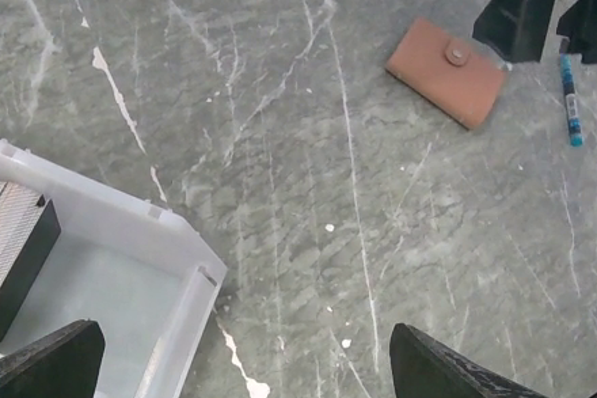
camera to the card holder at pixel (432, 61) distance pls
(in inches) 19.5 inches
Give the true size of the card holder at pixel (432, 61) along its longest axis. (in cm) 10.6 centimeters
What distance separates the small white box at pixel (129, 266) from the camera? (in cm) 37.9 centimeters
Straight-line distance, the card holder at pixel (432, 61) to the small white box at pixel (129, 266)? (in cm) 34.0 centimeters
